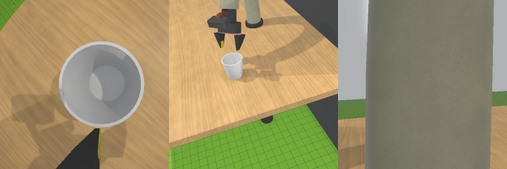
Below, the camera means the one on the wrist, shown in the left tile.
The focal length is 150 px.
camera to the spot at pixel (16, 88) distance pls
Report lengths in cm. It's about 24 cm away.
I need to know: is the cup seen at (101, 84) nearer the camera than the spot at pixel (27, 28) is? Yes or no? yes
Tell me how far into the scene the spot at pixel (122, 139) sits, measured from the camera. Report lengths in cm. Estimated at 20 cm.
